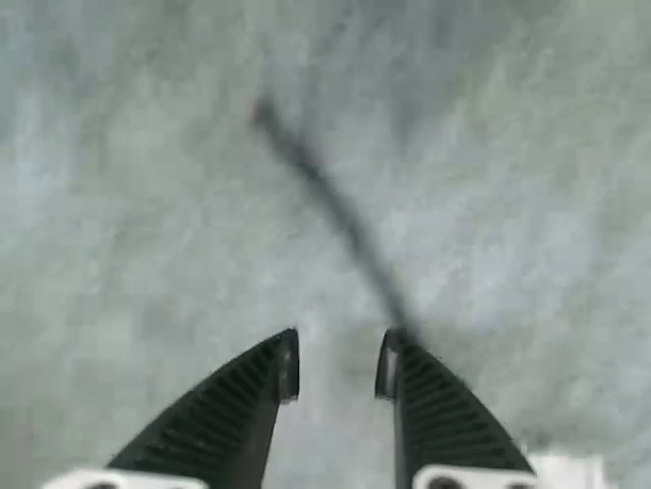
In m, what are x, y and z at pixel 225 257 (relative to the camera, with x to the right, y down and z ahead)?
(-0.034, 0.004, 0.143)

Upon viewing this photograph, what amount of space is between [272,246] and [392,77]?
59 millimetres

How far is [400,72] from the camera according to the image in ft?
0.384

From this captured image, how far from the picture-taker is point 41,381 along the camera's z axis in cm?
16.9

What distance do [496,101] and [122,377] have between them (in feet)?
0.503

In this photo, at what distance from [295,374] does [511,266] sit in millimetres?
72

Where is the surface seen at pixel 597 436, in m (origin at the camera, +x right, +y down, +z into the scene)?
(0.096, 0.070, 0.169)

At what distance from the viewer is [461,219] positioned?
0.133m

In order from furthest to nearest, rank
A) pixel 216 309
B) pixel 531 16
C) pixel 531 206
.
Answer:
pixel 216 309
pixel 531 206
pixel 531 16

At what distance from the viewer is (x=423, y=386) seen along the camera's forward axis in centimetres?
9.7

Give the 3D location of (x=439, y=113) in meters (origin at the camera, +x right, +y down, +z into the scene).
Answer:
(0.027, -0.034, 0.121)

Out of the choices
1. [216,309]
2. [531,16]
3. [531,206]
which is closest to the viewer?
[531,16]

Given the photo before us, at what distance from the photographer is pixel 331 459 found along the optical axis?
7.10 inches

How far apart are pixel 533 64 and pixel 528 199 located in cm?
3.6

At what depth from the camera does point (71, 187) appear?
0.135m

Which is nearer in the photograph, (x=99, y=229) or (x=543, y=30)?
(x=543, y=30)

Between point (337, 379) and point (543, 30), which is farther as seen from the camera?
point (337, 379)

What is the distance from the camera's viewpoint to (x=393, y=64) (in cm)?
11.6

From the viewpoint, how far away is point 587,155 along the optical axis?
0.124 metres

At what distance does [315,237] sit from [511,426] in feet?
0.336

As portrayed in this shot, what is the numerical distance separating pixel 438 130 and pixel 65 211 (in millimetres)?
112

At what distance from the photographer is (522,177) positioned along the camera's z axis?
0.417 feet

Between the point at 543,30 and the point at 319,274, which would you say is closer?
the point at 543,30
